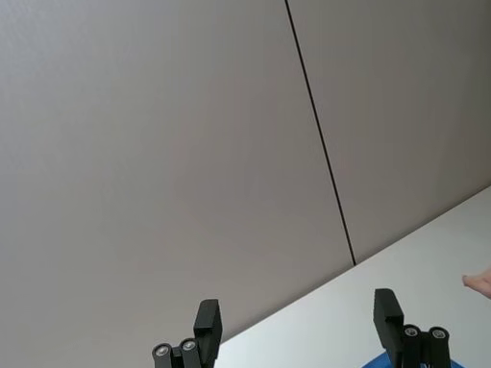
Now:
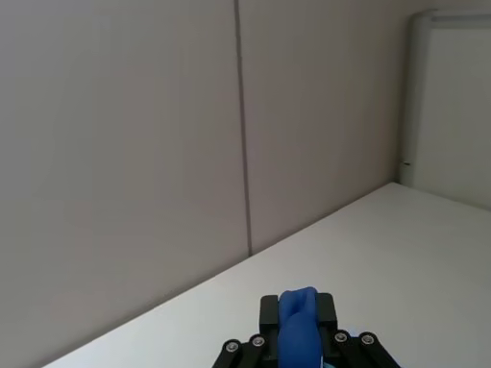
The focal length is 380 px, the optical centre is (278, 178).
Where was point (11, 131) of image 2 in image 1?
[126, 184]
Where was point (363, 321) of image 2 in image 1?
[469, 328]
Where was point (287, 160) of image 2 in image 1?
[378, 167]
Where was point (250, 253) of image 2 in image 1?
[354, 262]
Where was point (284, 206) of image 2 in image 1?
[384, 212]
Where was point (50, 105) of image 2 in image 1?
[150, 159]
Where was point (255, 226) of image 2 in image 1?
[354, 235]
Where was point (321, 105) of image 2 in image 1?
[406, 104]
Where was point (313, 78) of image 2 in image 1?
[391, 79]
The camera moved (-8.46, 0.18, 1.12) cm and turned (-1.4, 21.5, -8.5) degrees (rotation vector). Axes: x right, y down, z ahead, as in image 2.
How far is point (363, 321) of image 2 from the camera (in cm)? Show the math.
Match in image 1: (469, 328)
Lens distortion: small
Corrected for the turn = (469, 328) rotated by (1.4, -21.5, 8.5) degrees = (292, 318)
Disparity in x = 292 - 363 = -71 px
Pixels from centre = 292 - 278 = 14 px
Depth = (focal length * move right - pixels from centre * move ahead) / disparity = (380 * (-8.46) - 14 * 1.12) / (-71) = (-3214.8 - 15.68) / (-71) = -3230.48 / (-71) = 45.5 cm
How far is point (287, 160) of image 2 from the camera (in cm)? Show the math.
Match in image 1: (378, 167)
Lens distortion: small
Corrected for the turn = (378, 167) rotated by (1.4, -21.5, 8.5) degrees = (235, 162)
Disparity in x = 235 - 287 = -52 px
Pixels from centre = 235 - 278 = -43 px
Depth = (focal length * move right - pixels from centre * move ahead) / disparity = (380 * (-8.46) - (-43) * 1.12) / (-52) = (-3214.8 - (-48.16)) / (-52) = -3166.64 / (-52) = 60.9 cm
